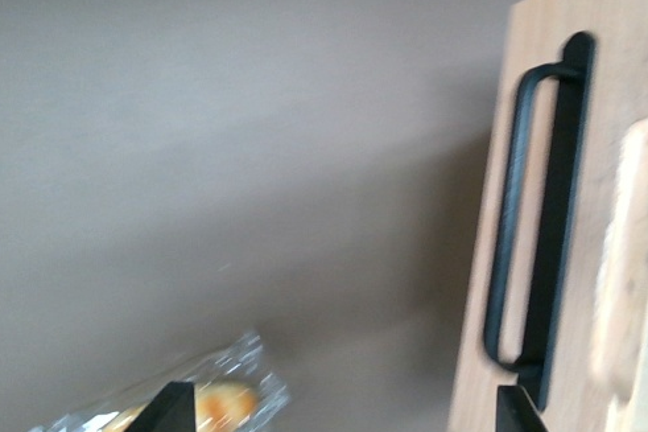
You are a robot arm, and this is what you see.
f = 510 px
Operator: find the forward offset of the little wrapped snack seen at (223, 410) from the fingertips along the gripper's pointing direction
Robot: ~27.1 cm.
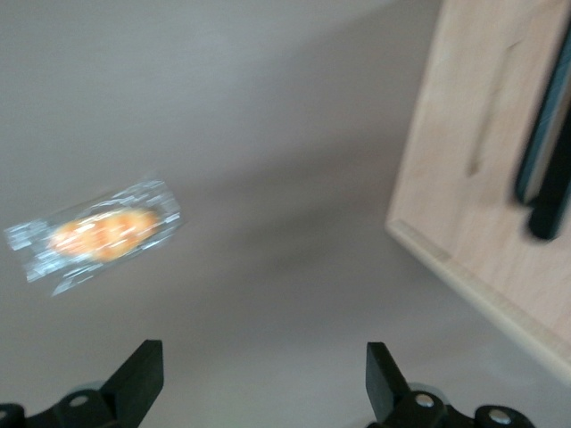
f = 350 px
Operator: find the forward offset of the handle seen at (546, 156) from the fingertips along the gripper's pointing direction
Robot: ~8.1 cm.
